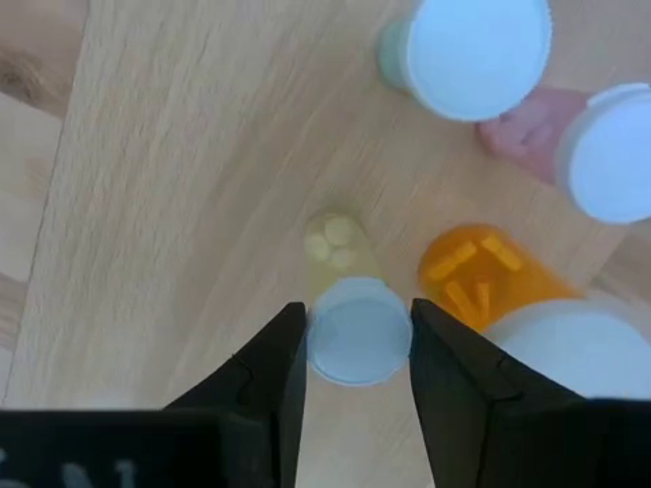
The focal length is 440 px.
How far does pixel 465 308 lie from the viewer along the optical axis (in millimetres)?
150

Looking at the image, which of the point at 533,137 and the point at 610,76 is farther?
the point at 610,76

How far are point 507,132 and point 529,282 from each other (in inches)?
1.84

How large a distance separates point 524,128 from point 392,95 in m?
0.046

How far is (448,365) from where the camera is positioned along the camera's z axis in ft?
0.251

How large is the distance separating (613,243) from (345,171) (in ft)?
0.351

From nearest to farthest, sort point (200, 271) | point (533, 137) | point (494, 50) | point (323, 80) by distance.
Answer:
point (494, 50) < point (533, 137) < point (323, 80) < point (200, 271)

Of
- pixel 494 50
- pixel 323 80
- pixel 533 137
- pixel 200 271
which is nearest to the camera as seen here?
pixel 494 50

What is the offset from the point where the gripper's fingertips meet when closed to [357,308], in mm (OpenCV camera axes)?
(1, -5, -12)

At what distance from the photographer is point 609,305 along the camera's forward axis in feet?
0.761

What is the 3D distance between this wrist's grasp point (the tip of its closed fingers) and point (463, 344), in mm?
35

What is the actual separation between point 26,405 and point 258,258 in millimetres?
123

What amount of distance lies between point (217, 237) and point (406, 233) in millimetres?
69

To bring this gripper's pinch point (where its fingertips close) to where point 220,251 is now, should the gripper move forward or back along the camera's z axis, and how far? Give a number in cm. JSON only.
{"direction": "forward", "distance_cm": 5.3}

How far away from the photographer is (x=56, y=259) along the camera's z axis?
158 millimetres

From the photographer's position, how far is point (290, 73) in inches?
5.56

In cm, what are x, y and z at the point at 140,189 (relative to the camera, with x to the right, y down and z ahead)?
(-6.5, -1.9, 15.1)

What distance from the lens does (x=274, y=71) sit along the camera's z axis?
0.461ft

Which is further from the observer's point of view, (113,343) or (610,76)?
(113,343)

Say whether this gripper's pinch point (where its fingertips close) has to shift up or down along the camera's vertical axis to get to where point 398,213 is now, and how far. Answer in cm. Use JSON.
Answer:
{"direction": "up", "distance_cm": 3.0}

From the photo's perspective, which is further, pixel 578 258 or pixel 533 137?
pixel 578 258

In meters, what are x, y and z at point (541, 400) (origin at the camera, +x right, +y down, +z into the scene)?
(0.030, 0.022, 0.062)

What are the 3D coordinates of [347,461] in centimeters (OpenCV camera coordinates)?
(1.0, 10.2, 20.6)

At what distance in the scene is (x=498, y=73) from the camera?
0.283 ft

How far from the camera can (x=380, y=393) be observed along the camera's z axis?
0.627 ft

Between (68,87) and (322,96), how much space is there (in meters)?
0.113

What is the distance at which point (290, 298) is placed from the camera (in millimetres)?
172
